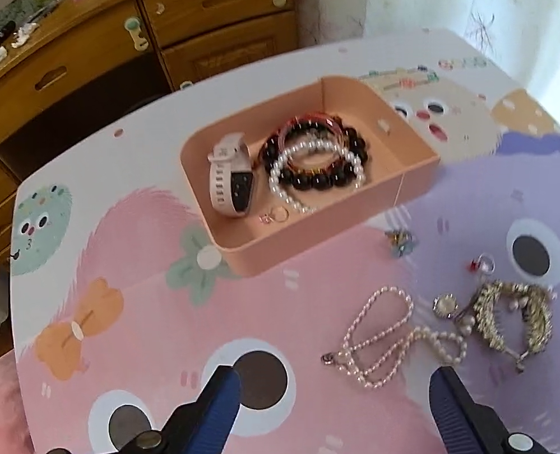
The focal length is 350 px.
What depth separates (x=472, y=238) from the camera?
25.4 centimetres

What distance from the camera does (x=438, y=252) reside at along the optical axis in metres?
0.252

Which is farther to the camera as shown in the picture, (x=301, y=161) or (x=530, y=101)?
(x=530, y=101)

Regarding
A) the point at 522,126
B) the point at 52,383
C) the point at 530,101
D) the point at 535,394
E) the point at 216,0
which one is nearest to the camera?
the point at 535,394

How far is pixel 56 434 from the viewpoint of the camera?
0.214 m

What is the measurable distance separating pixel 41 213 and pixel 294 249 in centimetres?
30.8

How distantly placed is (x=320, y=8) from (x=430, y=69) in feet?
1.319

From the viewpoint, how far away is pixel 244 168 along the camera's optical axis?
0.992 ft

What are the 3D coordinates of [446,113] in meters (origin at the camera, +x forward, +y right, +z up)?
(0.332, 0.174, 0.130)

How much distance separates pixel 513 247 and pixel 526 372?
108mm

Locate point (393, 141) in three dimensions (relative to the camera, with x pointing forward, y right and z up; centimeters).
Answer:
(29.1, 9.8, 7.9)

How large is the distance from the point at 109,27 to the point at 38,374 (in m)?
0.682

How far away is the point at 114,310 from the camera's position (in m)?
0.263

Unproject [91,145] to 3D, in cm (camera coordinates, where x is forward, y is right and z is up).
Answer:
(37.8, -23.6, 11.0)

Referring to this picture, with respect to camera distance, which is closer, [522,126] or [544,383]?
[544,383]

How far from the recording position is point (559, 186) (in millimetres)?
272

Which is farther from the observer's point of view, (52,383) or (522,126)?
(522,126)

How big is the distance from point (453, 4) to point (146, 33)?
24.07 inches

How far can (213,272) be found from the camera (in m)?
0.268

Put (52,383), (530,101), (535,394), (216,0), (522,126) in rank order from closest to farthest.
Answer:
(535,394), (52,383), (522,126), (530,101), (216,0)

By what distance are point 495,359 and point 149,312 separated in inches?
10.64

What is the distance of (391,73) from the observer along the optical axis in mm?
376

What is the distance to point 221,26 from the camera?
0.710 meters
